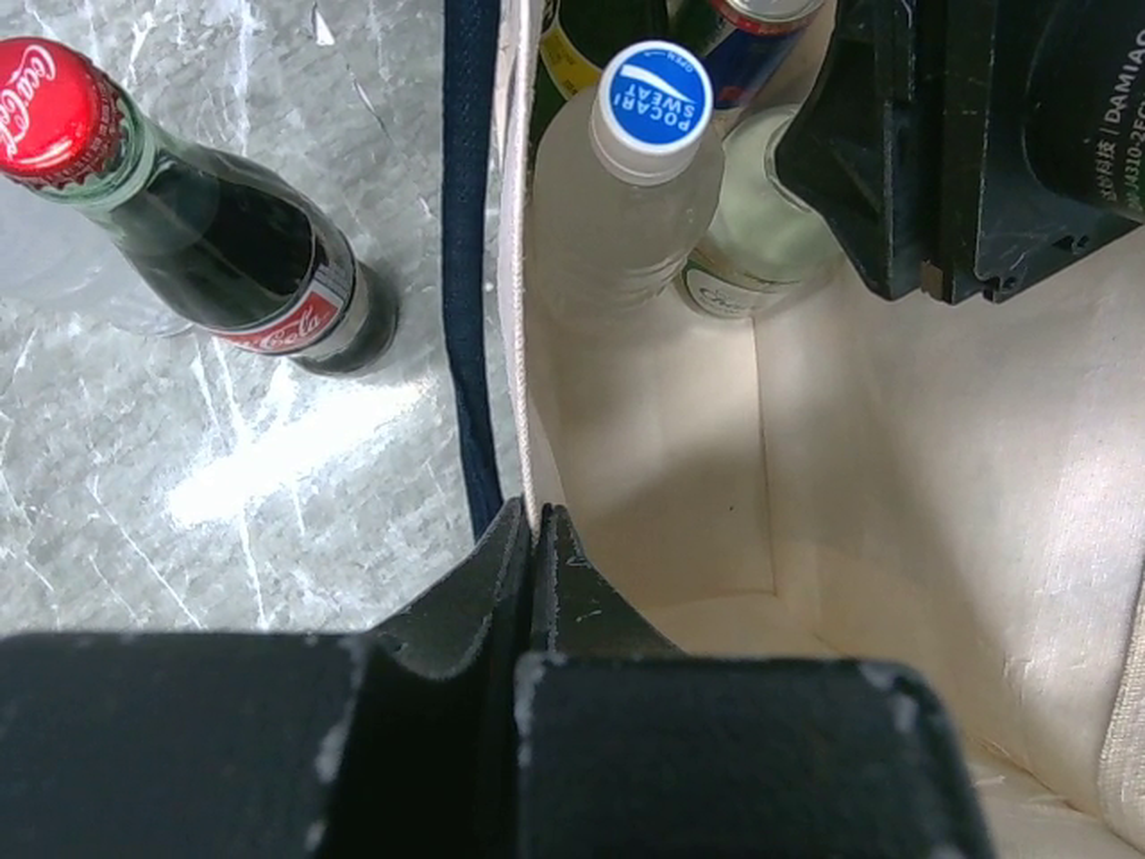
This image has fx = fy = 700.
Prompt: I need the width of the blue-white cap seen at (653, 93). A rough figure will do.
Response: 3 centimeters

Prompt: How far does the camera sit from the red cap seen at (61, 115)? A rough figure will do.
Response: 13 centimeters

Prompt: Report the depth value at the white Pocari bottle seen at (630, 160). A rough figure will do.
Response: 18 centimeters

